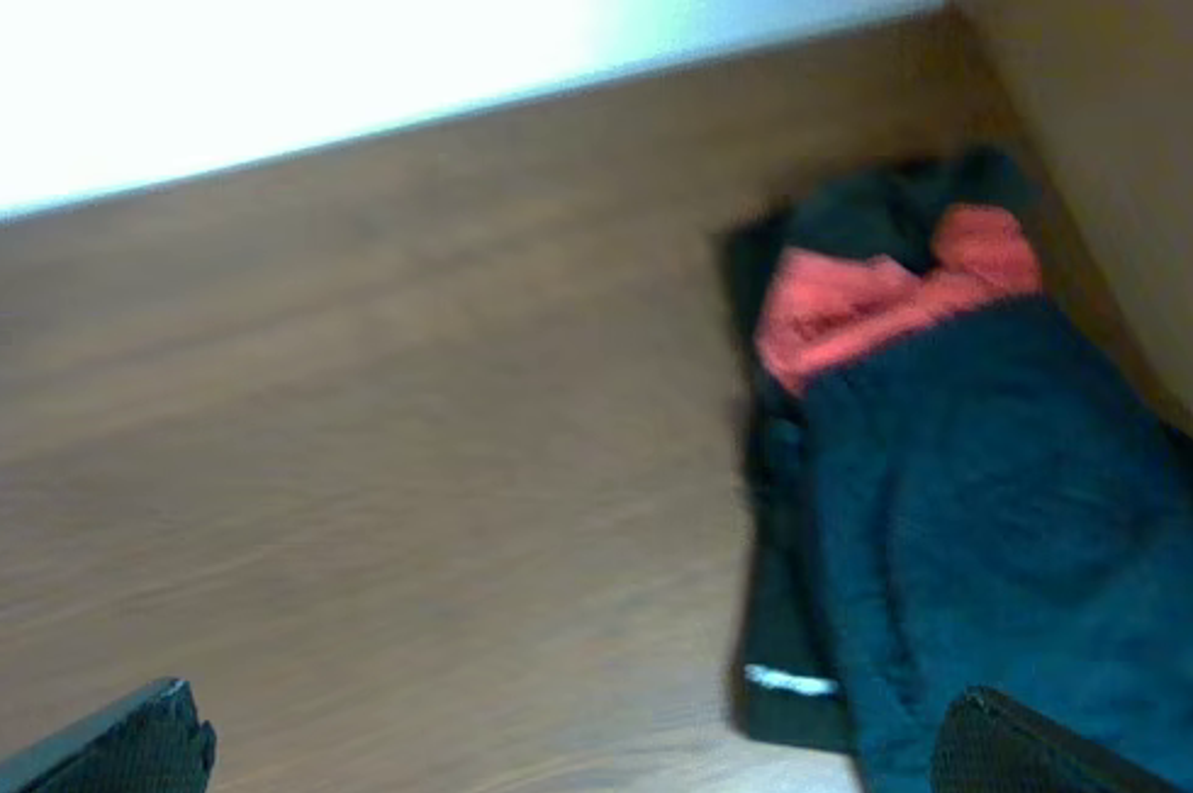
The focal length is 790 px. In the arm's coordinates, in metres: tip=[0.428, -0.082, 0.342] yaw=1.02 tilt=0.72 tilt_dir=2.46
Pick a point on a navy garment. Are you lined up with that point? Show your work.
Navy garment: at (1031, 567)
Where the gripper would land, going straight down: (493, 679)
Error right in the picture ≈ 0.286 m
Error up in the picture ≈ 0.060 m
Picture right, in the arm's axes = (cos(yaw), sin(yaw)) = (cos(1.02), sin(1.02)) = (0.523, 0.852)
Picture up, in the arm's axes = (-sin(yaw), cos(yaw)) = (-0.852, 0.523)
Move = error right · picture right + error up · picture up = 0.286 · (0.523, 0.852) + 0.060 · (-0.852, 0.523) = (0.098, 0.275) m
New position = tip + move = (0.428, -0.082) + (0.098, 0.275) = (0.526, 0.193) m
Length of the move = √(0.098² + 0.275²) = 0.292 m
Lined up (within 0.02 m)? 0.292 ≥ 0.02, so no
